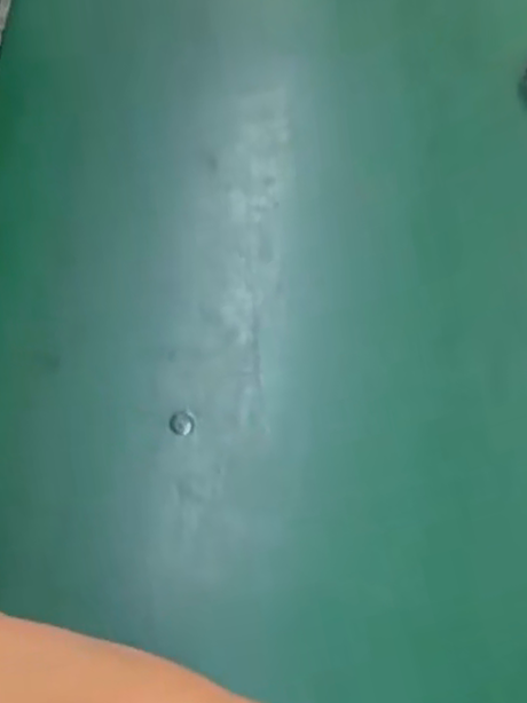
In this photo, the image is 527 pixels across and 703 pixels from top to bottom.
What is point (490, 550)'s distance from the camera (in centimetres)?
26.7

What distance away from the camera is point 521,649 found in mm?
254

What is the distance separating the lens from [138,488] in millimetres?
264

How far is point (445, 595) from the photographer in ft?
0.847

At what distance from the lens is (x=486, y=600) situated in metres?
0.260

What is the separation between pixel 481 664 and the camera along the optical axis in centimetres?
25.0

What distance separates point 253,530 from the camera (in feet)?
0.861

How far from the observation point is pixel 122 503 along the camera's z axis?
0.263 metres

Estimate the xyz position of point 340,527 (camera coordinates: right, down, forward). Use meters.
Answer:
(0.025, 0.059, 0.265)

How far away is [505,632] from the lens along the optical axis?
0.840 ft

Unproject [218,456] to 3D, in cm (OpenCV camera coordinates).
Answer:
(-1.5, 3.7, 27.3)

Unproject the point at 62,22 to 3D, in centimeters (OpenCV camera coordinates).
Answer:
(-20.3, -32.1, 86.5)
